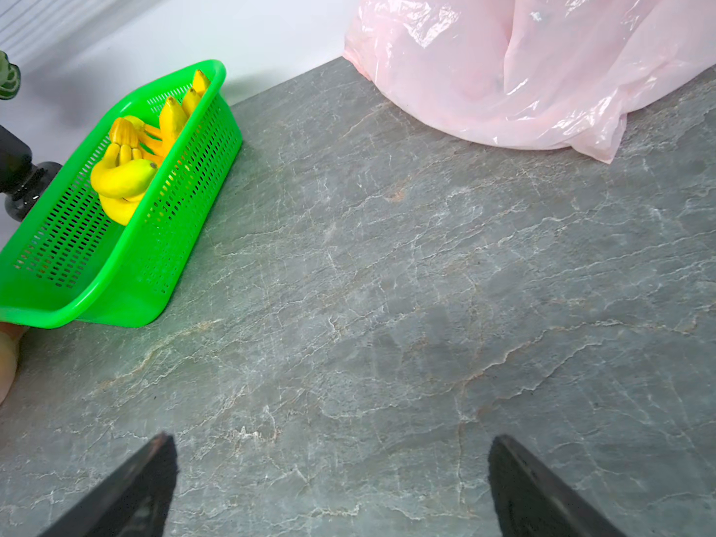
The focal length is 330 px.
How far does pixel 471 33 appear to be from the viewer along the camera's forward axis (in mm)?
328

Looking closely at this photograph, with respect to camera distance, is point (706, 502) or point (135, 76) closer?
point (706, 502)

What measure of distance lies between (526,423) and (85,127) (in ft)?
2.785

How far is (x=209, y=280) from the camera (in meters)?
0.371

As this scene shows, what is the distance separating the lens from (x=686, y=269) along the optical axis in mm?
227

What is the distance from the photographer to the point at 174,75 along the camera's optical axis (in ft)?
1.514

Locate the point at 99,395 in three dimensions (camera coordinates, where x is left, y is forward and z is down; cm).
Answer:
(28.9, 34.3, 13.2)

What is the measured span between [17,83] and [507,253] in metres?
0.671

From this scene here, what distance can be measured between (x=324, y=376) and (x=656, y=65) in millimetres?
311

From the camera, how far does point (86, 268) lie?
0.455m

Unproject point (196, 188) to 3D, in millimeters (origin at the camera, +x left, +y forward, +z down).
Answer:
(203, 394, -93)

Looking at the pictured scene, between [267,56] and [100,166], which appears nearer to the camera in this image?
[100,166]

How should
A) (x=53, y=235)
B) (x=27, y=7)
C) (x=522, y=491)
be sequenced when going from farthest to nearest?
(x=27, y=7)
(x=53, y=235)
(x=522, y=491)

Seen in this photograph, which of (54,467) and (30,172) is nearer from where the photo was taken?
(54,467)

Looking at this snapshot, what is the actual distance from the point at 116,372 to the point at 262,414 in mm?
210

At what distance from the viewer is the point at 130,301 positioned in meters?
0.324

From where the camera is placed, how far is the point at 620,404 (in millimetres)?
204

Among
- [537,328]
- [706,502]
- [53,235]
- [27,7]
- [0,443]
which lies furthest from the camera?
[27,7]

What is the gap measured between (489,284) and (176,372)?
306 millimetres

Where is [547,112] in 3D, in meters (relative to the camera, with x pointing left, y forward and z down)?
(-0.149, 0.277, -0.116)

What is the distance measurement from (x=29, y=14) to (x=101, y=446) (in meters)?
0.625

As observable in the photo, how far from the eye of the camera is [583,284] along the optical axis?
243mm

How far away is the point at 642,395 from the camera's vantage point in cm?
20.3
